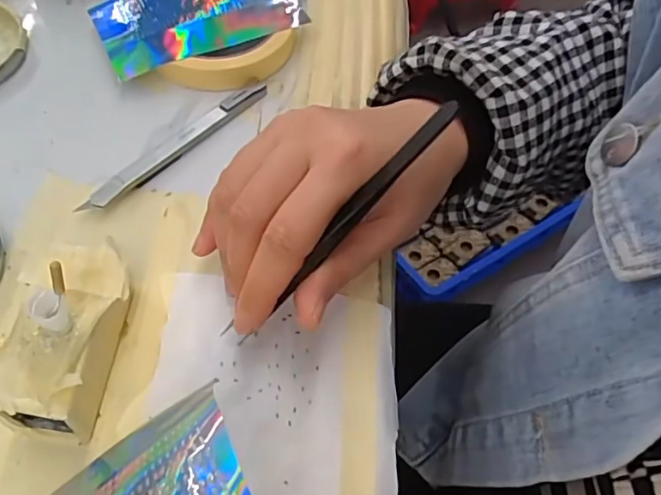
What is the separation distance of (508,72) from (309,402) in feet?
0.589

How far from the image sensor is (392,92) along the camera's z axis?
30.9cm

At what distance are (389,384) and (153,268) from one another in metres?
0.129

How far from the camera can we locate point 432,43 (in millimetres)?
284

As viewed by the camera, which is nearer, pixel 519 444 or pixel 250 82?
pixel 519 444

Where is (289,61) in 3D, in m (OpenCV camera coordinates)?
(-0.028, -0.114, 0.360)

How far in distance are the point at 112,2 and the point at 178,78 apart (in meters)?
0.080

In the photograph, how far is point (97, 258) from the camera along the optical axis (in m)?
0.231

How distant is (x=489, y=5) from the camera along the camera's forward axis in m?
1.739

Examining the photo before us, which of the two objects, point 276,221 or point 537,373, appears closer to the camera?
point 276,221

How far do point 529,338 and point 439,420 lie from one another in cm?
16.7

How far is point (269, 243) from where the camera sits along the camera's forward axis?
214mm

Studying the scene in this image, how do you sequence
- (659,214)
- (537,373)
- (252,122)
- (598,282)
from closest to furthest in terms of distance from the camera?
1. (659,214)
2. (598,282)
3. (537,373)
4. (252,122)

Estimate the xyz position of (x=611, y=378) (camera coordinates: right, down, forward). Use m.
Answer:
(0.111, 0.054, 0.228)

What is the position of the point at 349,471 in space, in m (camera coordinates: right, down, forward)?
(0.008, 0.095, 0.224)

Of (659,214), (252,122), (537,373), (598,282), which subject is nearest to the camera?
(659,214)

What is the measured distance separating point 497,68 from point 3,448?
0.282m

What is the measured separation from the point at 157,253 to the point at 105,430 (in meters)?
0.095

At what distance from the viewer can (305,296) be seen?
22.2 centimetres

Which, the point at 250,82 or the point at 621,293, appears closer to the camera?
the point at 621,293

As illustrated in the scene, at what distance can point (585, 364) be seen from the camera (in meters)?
0.240

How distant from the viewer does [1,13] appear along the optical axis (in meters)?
0.361

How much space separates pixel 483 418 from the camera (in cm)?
30.3
